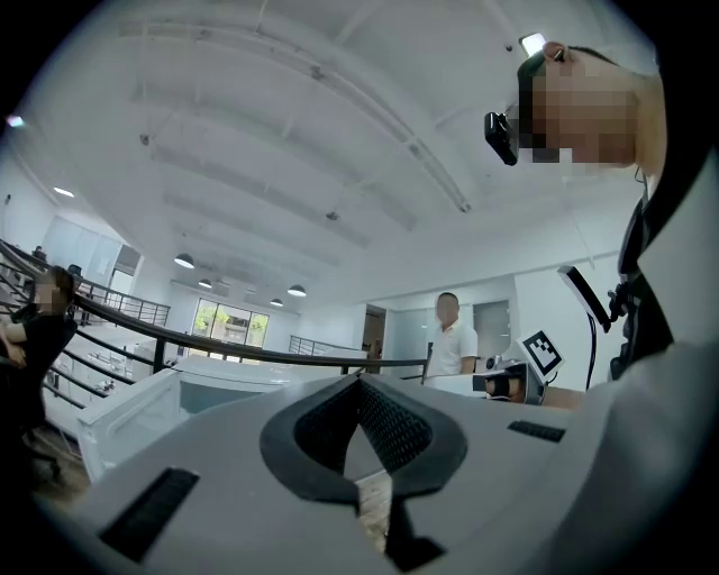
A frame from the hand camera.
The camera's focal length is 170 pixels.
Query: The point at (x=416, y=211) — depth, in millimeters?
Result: 3356
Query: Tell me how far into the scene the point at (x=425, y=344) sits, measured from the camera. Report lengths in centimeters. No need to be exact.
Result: 509
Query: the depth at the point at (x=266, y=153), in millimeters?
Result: 2336
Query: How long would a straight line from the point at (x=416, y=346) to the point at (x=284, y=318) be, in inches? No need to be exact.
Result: 217
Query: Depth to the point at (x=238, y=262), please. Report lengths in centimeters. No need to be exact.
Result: 583
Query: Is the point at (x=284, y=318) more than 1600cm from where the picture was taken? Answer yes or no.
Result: no
